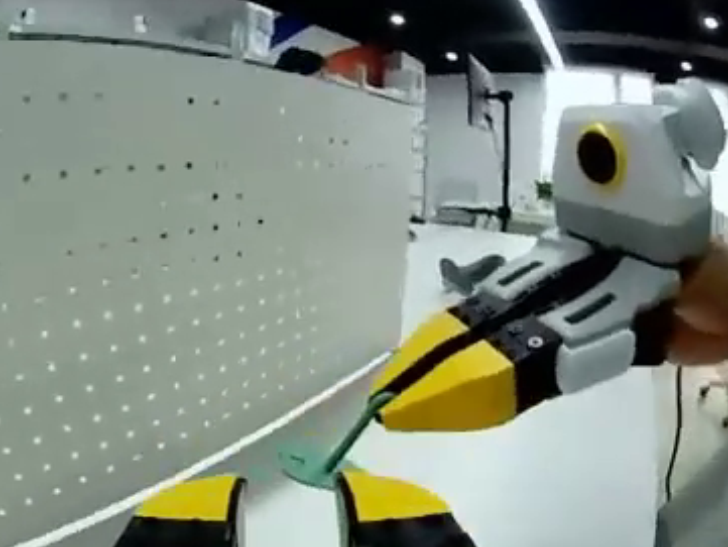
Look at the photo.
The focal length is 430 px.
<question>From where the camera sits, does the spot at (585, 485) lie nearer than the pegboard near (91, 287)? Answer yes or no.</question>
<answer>No.</answer>
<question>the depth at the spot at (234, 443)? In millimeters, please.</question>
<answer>396 millimeters.</answer>
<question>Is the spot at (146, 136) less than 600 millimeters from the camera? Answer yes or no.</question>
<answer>Yes.</answer>
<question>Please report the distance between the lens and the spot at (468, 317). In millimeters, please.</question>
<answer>168 millimeters.</answer>
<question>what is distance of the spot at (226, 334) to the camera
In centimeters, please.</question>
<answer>36.3 centimeters.</answer>
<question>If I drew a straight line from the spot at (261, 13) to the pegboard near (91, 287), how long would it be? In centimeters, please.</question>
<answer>307.2 centimeters.</answer>
